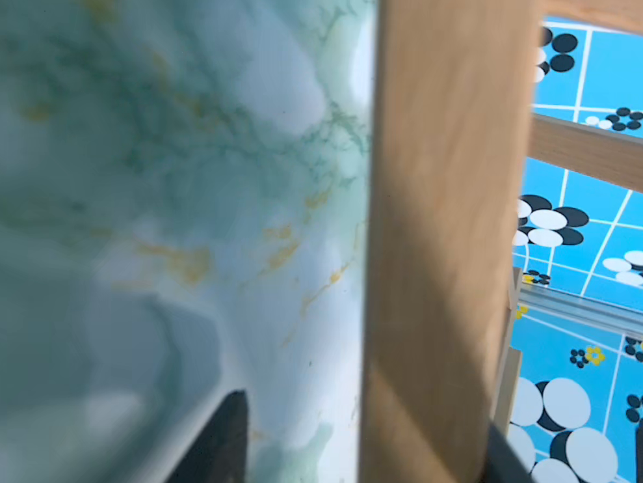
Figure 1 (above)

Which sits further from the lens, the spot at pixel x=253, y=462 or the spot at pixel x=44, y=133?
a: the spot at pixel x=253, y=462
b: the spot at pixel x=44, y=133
a
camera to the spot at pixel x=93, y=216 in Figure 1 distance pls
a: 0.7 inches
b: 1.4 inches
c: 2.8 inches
c
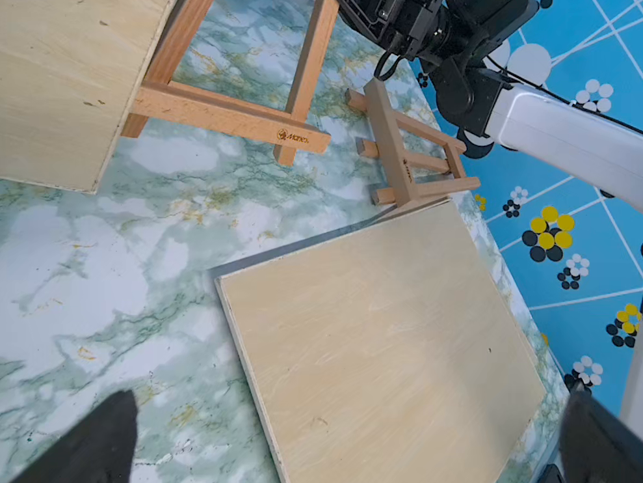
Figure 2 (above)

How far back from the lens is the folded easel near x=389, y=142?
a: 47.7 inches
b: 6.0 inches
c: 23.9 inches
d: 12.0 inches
c
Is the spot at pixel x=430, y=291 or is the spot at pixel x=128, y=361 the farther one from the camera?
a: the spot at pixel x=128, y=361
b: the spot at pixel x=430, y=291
b
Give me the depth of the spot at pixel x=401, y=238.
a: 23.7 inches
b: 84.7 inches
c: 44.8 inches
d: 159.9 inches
a
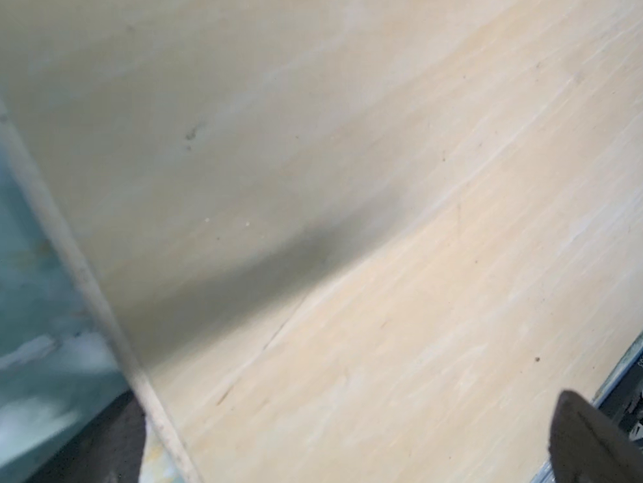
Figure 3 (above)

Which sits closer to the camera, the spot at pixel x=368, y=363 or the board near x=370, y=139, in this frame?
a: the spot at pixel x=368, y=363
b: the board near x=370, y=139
b
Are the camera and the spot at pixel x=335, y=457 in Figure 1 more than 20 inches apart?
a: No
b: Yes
a
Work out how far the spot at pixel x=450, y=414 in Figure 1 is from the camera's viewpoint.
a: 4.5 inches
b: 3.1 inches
b
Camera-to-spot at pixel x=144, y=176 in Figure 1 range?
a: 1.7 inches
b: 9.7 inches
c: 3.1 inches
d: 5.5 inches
c
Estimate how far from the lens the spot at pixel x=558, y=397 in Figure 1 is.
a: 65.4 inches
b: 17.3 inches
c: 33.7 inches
c
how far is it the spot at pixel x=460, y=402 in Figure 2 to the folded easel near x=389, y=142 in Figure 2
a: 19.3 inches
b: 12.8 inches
b
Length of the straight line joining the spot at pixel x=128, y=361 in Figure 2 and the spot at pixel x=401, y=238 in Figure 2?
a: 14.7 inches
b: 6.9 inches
a
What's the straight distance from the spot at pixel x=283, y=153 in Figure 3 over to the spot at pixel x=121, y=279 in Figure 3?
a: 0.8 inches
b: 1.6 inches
b
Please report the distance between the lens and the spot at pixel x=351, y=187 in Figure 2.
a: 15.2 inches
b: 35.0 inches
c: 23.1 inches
c
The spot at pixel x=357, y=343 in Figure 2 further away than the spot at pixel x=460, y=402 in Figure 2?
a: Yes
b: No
b
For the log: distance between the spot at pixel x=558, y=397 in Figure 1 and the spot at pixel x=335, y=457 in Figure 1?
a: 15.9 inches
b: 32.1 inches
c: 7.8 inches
b
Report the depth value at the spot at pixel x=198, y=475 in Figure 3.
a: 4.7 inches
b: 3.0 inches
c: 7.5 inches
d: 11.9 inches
a
